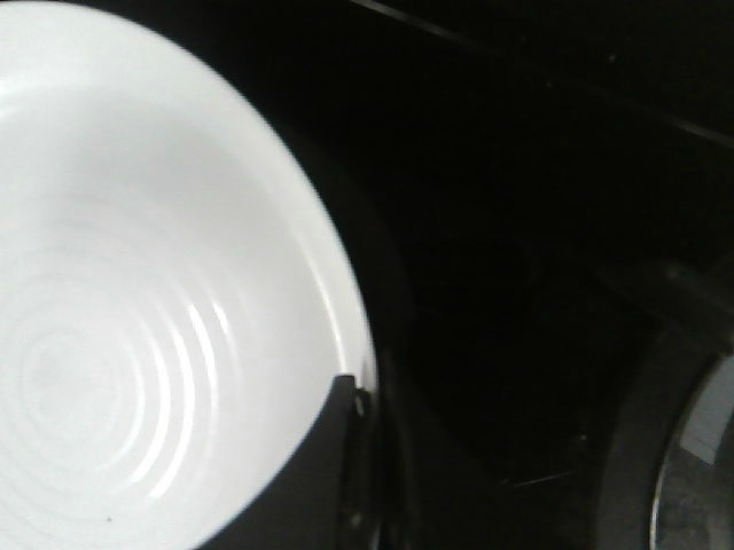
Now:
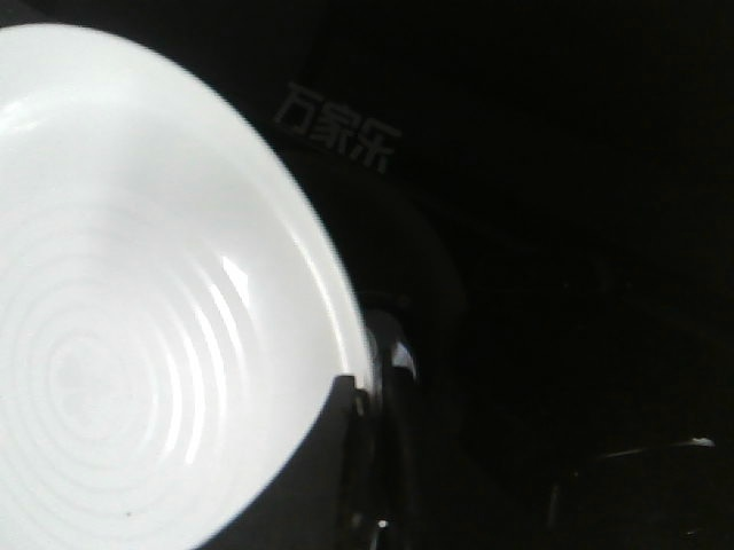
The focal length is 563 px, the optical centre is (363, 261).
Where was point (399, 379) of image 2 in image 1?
on the gripper
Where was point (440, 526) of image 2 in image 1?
on the gripper
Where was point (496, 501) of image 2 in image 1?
on the gripper
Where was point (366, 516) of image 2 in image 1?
on the gripper
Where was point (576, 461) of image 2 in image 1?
out of view
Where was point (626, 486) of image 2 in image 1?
out of view
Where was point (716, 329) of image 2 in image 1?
out of view
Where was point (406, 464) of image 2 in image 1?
on the gripper
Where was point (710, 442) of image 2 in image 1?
out of view
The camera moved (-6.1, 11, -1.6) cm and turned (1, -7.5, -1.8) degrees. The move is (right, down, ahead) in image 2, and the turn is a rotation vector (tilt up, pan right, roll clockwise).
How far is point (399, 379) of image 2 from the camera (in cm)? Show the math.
Match in image 1: it moves with the camera, so can't triangulate
Depth by eye ≈ 10.8 cm
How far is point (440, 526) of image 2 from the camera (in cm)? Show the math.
Match in image 1: it moves with the camera, so can't triangulate
Depth by eye ≈ 6.5 cm
